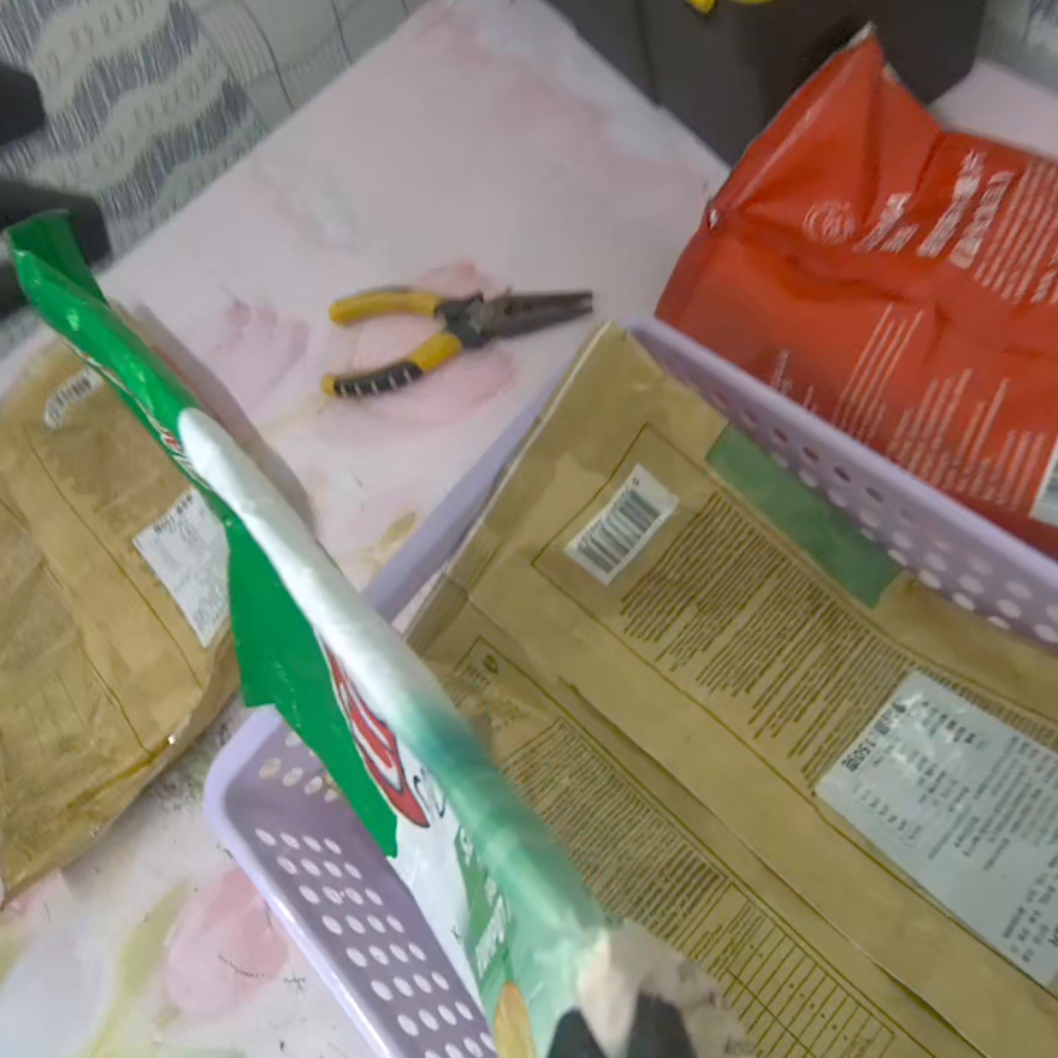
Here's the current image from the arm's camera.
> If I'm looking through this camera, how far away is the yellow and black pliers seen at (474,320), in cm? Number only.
45.8
